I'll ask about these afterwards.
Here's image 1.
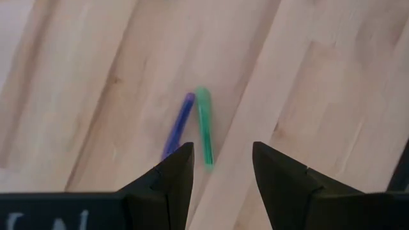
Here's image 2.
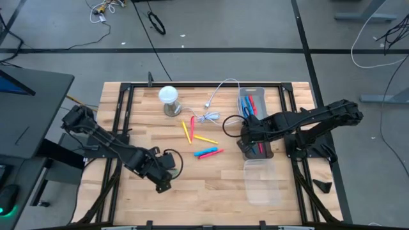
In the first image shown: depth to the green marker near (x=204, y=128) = 22.0 cm
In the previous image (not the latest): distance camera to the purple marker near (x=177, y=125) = 21.8 cm
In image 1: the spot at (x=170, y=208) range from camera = 6.1 cm
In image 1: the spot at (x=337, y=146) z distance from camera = 23.4 cm
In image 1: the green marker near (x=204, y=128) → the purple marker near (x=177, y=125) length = 2.9 cm
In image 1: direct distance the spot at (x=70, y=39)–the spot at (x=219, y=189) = 22.2 cm
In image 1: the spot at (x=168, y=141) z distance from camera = 22.0 cm
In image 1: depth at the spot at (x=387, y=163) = 24.0 cm
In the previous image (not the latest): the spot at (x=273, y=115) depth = 22.7 cm
